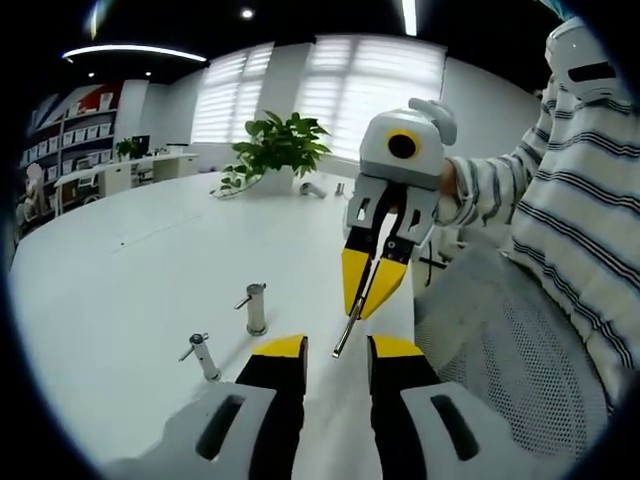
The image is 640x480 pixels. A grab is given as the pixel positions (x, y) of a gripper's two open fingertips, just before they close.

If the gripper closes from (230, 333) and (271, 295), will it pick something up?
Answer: Yes

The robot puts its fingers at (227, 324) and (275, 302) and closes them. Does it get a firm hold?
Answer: Yes

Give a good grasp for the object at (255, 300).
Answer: [[235, 297], [269, 327]]

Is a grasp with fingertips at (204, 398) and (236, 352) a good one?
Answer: No

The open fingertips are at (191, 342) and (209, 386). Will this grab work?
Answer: Yes

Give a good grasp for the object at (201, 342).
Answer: [[182, 382], [217, 342]]

